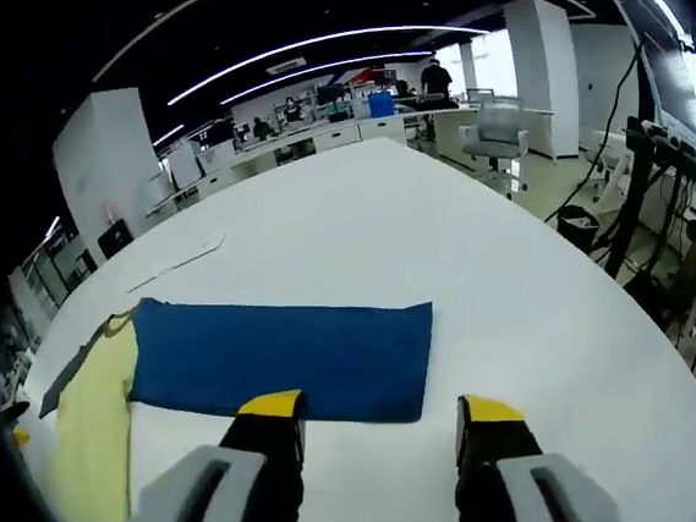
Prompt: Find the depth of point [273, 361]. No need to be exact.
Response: 0.18 meters

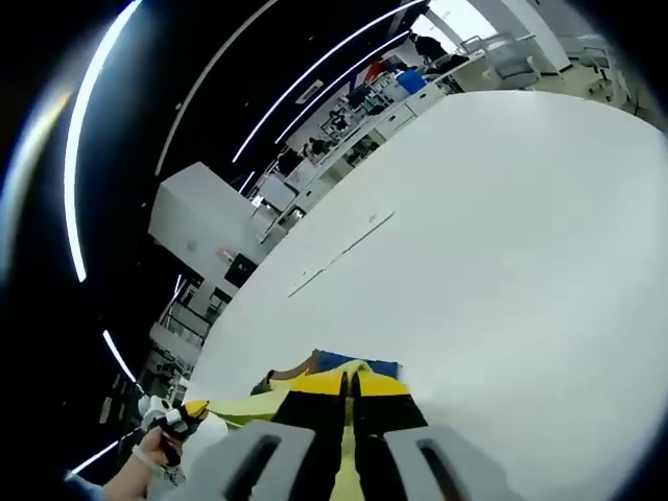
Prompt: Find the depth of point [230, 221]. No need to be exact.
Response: 2.63 meters

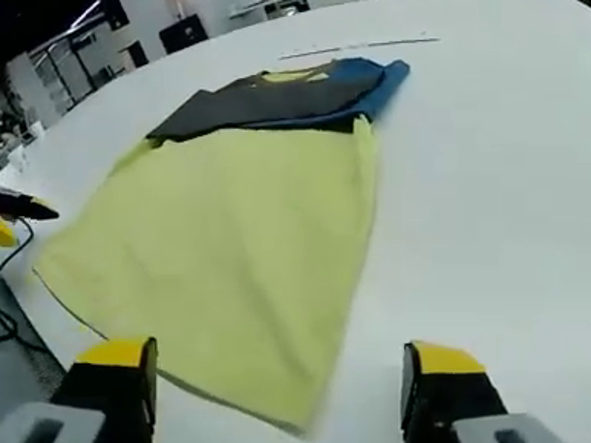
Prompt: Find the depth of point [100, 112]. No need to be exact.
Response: 0.87 meters

